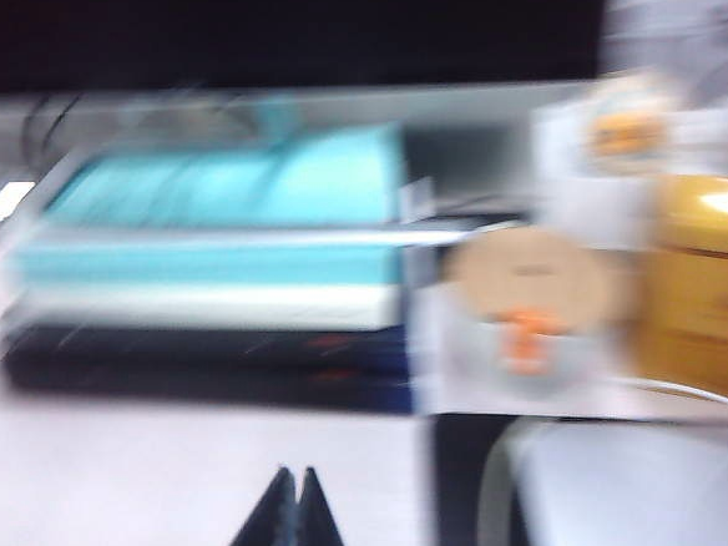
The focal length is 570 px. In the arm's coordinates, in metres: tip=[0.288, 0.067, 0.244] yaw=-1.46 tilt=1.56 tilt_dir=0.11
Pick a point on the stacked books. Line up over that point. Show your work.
Stacked books: pixel (212, 276)
Going straight down, the gripper lands: below the image
Gap right in the image: about -0.099 m
Gap up in the image: about 0.246 m
Image right, in the arm's axes = (cos(yaw), sin(yaw)) = (cos(-1.46), sin(-1.46)) = (0.111, -0.994)
Image up, in the arm's axes = (-sin(yaw), cos(yaw)) = (0.994, 0.111)
Move = gap right * image right + gap up * image up = -0.099 * (0.111, -0.994) + 0.246 * (0.994, 0.111) = (0.234, 0.126) m
New position = tip + move = (0.288, 0.067) + (0.234, 0.126) = (0.522, 0.193) m
Distance to move = sqrt(0.234^2 + 0.126^2) = 0.266 m
Lined up before moving (within 0.02 m)? 0.266 >= 0.02, so no
